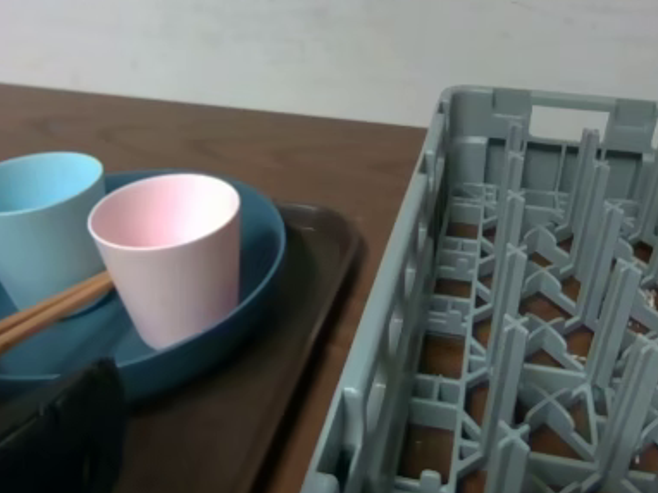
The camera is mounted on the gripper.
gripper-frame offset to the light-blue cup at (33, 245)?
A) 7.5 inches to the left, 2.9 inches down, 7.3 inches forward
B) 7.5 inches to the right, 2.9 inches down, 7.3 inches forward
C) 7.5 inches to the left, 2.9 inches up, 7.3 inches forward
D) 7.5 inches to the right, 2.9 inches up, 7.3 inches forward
A) 7.5 inches to the left, 2.9 inches down, 7.3 inches forward
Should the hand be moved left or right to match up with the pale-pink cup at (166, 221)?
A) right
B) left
B) left
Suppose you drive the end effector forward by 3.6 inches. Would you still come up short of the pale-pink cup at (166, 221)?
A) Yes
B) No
A) Yes
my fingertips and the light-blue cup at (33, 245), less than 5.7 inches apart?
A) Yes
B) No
B) No
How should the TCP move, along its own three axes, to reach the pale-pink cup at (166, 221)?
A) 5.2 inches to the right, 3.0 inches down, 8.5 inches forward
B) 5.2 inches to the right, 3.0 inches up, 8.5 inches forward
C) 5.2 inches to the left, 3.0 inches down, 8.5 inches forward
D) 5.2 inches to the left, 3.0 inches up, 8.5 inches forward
C) 5.2 inches to the left, 3.0 inches down, 8.5 inches forward
